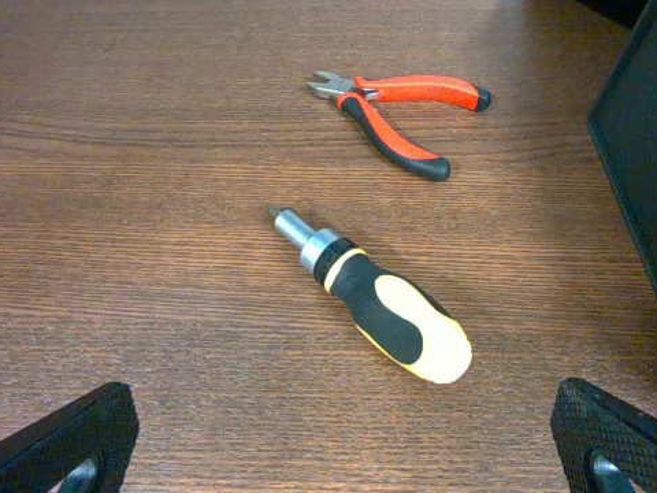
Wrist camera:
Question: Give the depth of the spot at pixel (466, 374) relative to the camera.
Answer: 18.9 cm.

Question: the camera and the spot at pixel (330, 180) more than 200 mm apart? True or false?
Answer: true

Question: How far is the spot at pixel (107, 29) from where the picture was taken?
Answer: Looks like 33.4 cm.

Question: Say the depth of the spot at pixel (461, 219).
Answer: Maybe 22.9 cm.

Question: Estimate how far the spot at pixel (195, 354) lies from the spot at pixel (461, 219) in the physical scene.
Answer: About 14.6 cm apart.

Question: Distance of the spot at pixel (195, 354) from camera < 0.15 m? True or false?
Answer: false

